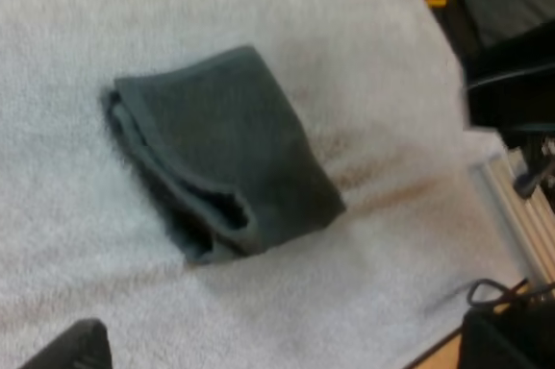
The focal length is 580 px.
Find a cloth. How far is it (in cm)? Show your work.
Location: (212, 129)
Edge pixels: (177, 71), (271, 246)
Apparent size = sqrt((271 - 177)^2 + (246 - 71)^2) = 199 px
Actual size ≈ 15.3 cm
Depth = focal length * actual size / apparent size = 580 * 15.3 / 199 = 44.6 cm
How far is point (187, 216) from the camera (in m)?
0.404
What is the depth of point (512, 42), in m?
0.292
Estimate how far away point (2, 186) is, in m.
0.345
